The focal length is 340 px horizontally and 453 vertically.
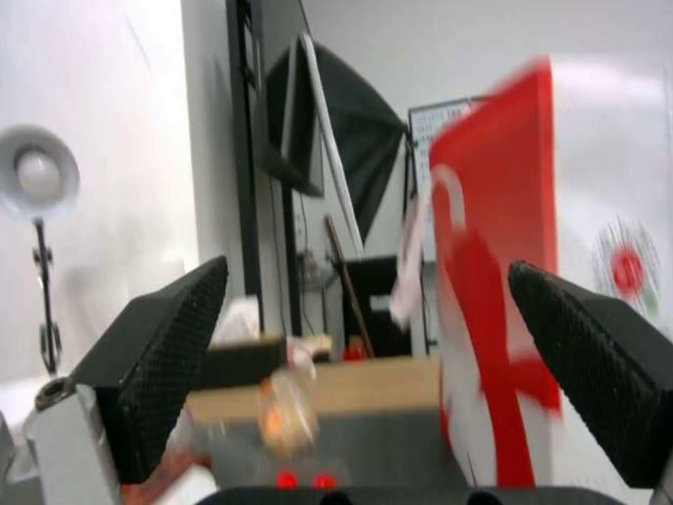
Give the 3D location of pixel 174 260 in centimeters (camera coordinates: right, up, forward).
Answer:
(-41.1, -1.6, 87.1)

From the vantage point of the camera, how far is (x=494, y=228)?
23.7 cm

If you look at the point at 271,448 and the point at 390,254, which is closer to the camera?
the point at 271,448

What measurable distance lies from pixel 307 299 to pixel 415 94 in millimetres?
1557

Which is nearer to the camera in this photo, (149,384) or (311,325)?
(149,384)

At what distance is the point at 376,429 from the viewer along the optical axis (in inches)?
20.67

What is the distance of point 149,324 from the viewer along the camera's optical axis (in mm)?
87

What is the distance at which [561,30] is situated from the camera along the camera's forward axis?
2467mm

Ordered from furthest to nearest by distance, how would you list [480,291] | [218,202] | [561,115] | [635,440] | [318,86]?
[318,86] → [218,202] → [480,291] → [561,115] → [635,440]

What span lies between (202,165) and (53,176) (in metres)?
0.34

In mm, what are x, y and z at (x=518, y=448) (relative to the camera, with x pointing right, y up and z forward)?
(130, -106, 243)

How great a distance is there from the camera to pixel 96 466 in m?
0.06

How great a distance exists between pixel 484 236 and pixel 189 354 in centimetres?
21.4

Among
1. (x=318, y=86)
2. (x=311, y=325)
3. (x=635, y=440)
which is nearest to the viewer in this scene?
(x=635, y=440)

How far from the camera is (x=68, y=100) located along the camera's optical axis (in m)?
0.89

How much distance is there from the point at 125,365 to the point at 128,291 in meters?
0.95

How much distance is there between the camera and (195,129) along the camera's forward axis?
89.7 cm

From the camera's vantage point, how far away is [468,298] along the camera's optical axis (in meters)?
0.28

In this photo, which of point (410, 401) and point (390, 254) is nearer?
point (410, 401)

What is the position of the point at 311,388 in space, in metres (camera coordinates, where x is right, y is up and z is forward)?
(-0.051, -0.212, 0.709)

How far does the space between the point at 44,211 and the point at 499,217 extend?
758mm

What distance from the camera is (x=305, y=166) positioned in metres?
1.25

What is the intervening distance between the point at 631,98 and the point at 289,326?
4.559ft
